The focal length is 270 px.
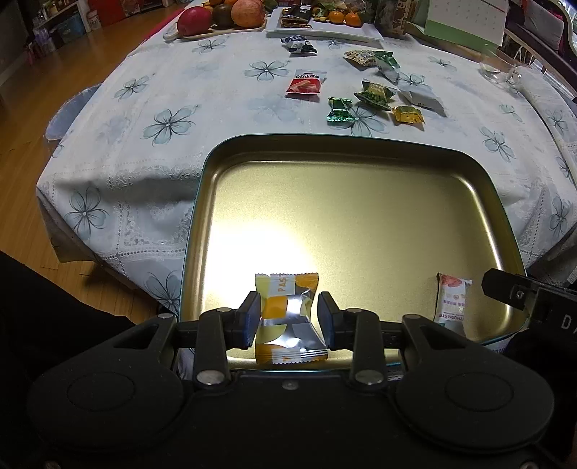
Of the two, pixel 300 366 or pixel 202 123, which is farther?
pixel 202 123

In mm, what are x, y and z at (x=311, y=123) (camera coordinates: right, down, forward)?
(25, -140, 316)

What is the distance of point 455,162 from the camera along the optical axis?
26.7cm

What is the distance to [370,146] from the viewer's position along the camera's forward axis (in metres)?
0.261

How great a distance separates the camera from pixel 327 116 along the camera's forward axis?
1.016 feet

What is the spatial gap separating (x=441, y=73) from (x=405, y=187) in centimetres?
37.3

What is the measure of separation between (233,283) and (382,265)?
0.424 feet

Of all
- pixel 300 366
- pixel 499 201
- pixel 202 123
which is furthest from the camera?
pixel 202 123

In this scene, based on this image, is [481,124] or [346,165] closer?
[346,165]

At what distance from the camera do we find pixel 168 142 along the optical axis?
11.81 inches

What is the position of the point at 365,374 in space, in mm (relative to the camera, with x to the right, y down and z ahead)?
(19, 36, 60)

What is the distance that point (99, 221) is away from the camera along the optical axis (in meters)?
0.300

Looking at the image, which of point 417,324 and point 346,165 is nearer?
point 417,324

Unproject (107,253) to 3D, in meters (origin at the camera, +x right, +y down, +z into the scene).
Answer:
(-0.239, 0.023, 0.289)

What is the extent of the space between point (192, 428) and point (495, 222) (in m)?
0.314

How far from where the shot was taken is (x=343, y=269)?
225 mm

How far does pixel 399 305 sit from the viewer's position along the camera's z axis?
210 millimetres

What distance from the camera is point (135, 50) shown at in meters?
0.460

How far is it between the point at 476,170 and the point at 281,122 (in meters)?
0.246

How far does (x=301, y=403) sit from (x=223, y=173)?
24.6 cm

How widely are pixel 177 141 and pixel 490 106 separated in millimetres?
556

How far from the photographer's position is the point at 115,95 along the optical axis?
0.366 metres

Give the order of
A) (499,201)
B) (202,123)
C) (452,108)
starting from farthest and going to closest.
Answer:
(452,108), (202,123), (499,201)
